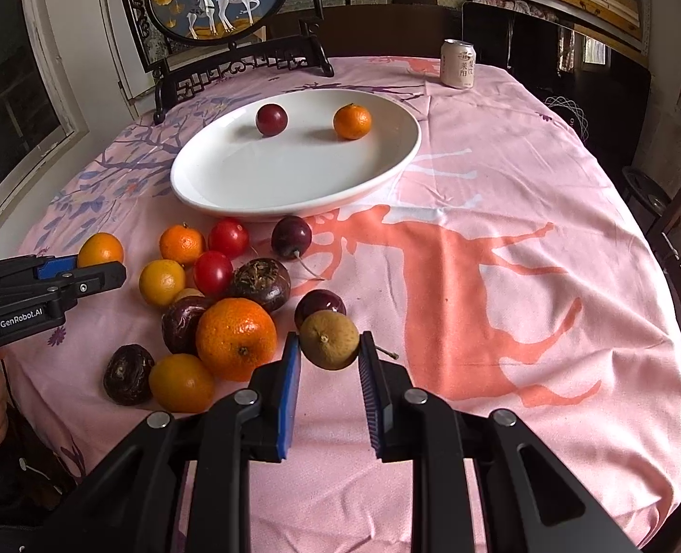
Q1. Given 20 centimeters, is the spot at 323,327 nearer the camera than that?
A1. yes

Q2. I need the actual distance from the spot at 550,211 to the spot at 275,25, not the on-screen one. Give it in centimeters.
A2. They're about 136.6 centimeters apart.

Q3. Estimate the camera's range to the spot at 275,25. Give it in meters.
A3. 0.937 meters from the camera.

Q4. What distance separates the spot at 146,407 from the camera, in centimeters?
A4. About 14.1 centimeters from the camera.

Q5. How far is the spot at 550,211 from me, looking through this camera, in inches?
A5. The camera is 8.4 inches from the spot at 550,211.

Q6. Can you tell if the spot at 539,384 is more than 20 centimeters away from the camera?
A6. no

